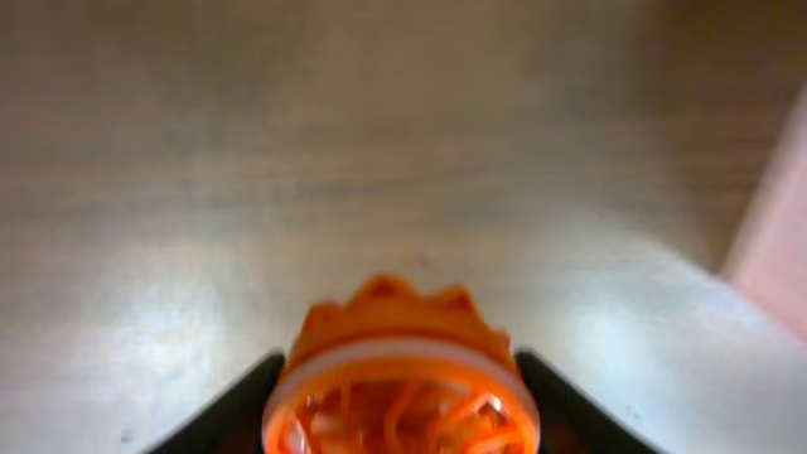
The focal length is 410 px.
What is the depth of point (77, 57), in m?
0.140
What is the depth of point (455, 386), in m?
0.073
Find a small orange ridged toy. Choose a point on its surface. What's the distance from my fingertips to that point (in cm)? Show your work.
Where the fingertips would meet: at (401, 373), depth ≈ 9.5 cm
Small orange ridged toy: at (399, 385), depth ≈ 7.2 cm
Ahead = object depth − fingertip depth = 7.2 − 9.5 = -2.3 cm
Right of the fingertips ≈ 0.0 cm
Down from the fingertips ≈ -0.6 cm
Straight-line distance = √(ahead² + right² + down²) = √((-2.3)² + 0.0² + (-0.6)²) = 2.4 cm
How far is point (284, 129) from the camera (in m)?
0.150
